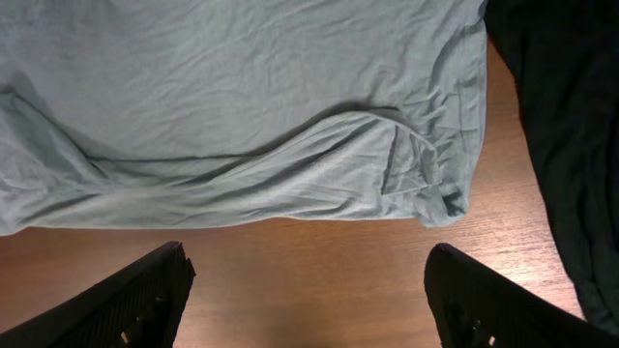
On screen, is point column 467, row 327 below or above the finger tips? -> below
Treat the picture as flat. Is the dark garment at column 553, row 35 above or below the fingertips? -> above
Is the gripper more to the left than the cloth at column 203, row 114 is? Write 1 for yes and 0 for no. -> 0
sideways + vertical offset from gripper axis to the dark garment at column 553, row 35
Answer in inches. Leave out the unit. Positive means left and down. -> [-9.7, -2.7]
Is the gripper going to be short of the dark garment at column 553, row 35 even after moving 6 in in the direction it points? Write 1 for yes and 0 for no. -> 1
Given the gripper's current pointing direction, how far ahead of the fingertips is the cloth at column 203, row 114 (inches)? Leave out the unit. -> 12.4
